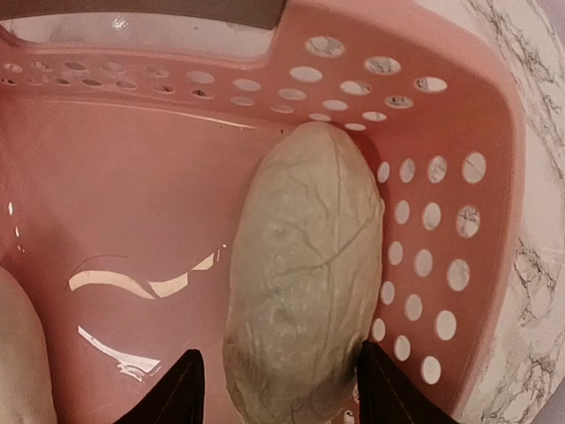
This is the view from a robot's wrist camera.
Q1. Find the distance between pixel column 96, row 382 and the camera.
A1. 4.6in

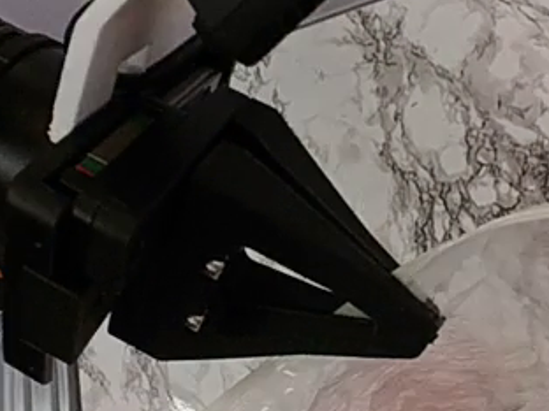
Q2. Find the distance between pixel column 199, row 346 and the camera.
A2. 6.6in

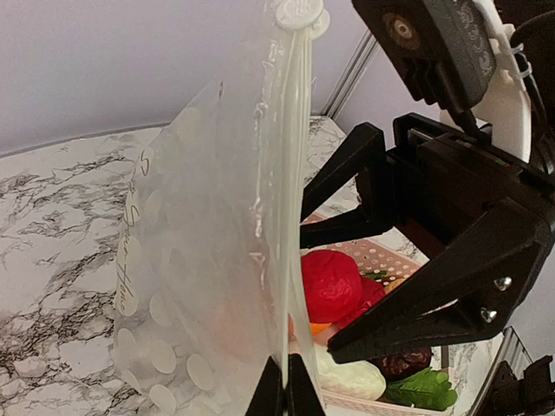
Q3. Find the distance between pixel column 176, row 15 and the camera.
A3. 14.2in

